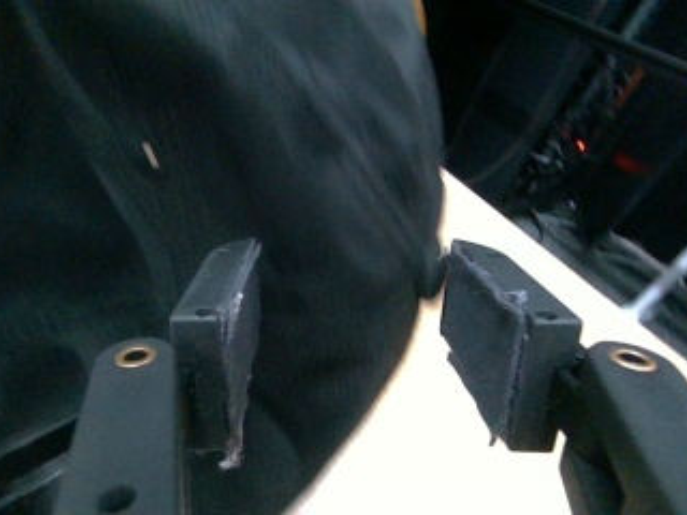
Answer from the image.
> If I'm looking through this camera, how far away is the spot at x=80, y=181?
130 mm
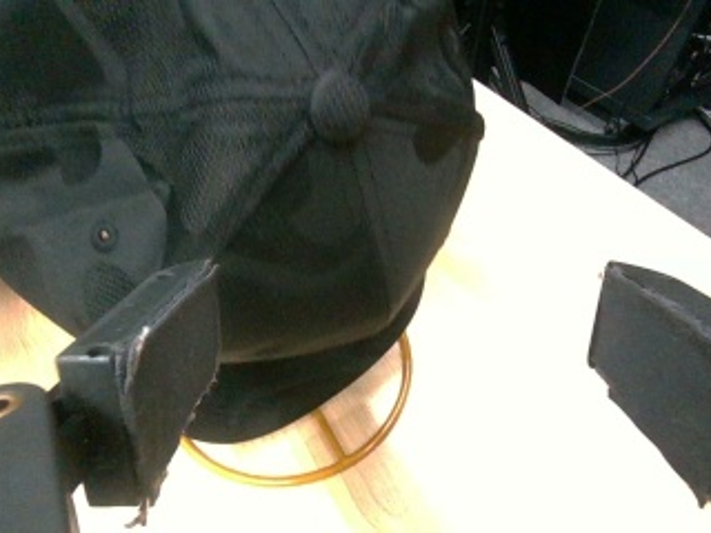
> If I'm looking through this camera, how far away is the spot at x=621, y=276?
86 mm
